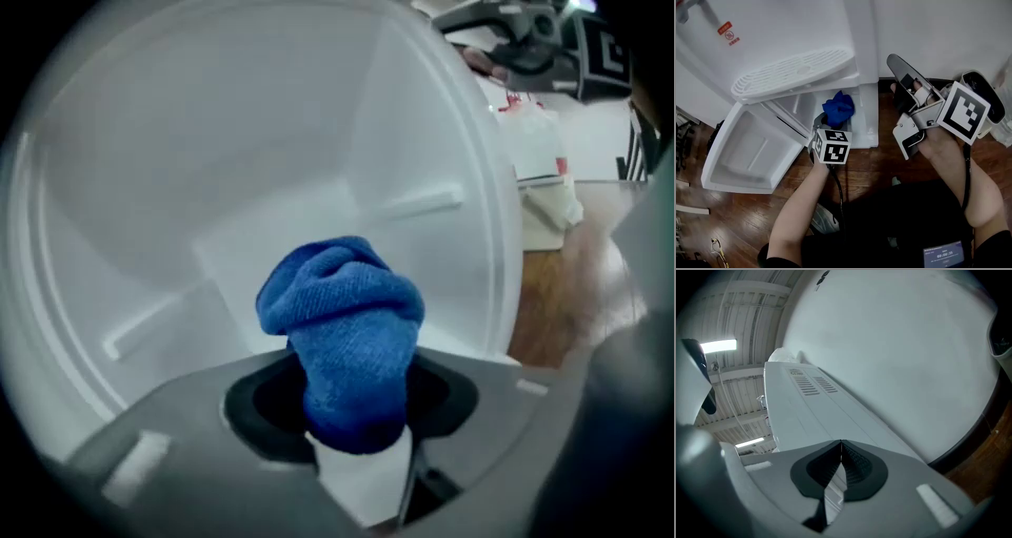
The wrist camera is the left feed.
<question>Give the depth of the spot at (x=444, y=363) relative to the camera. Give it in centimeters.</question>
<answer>Around 6.5 cm.</answer>
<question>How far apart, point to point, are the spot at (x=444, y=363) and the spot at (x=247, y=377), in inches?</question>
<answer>I'd say 3.8 in.</answer>
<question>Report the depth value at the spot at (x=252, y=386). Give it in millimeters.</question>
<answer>54 mm.</answer>
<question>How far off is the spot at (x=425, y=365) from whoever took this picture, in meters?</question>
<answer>0.067 m, roughly.</answer>
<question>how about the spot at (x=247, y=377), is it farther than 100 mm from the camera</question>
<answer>no</answer>
